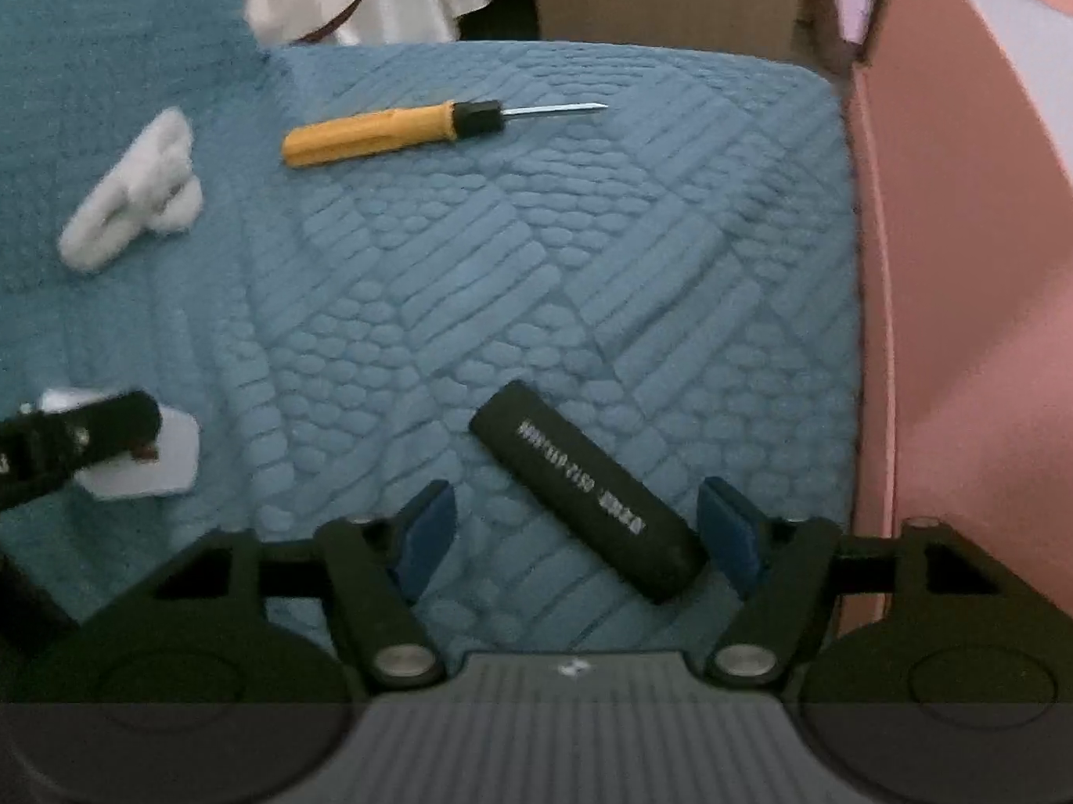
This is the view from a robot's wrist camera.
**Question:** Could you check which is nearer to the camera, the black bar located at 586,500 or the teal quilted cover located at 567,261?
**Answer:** the black bar

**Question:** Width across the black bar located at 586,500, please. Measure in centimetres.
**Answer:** 2.5 cm

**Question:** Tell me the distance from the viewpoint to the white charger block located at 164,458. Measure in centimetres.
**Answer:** 16.7 cm

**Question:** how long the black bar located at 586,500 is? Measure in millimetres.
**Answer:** 85 mm

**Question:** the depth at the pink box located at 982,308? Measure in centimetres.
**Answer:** 10.8 cm

